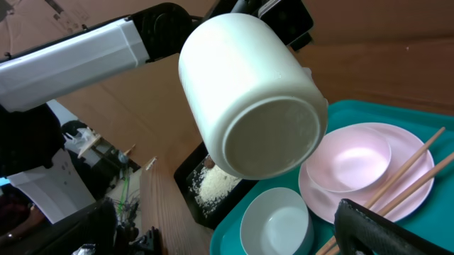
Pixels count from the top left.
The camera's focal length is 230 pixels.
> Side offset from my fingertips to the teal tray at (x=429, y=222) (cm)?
24.1 cm right
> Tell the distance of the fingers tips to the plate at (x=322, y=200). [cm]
32.4 cm
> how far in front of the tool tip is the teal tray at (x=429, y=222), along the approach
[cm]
12.8 cm
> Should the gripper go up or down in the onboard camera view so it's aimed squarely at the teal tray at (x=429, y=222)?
down
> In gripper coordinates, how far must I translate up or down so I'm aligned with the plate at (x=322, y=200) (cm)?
18.9 cm down
